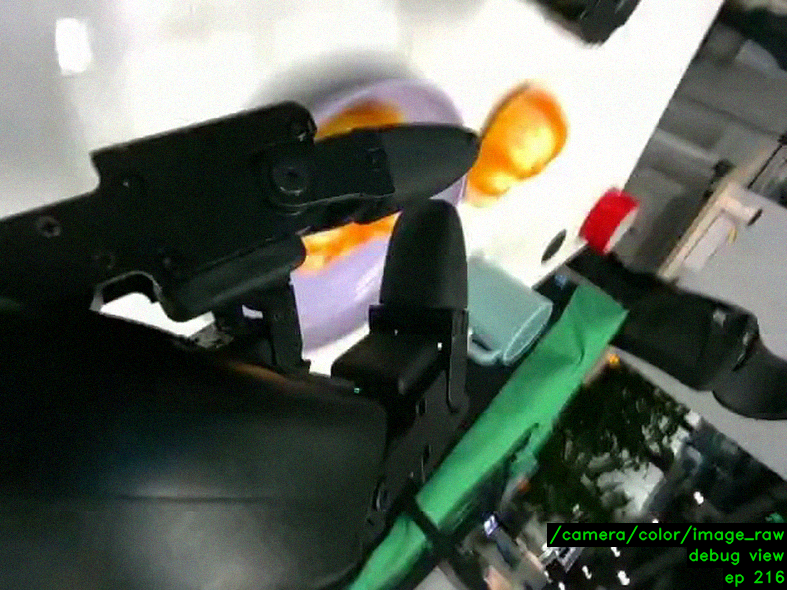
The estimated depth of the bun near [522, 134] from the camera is 36.7cm.
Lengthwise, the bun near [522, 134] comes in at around 10.2cm.
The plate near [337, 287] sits 35.3cm from the camera.
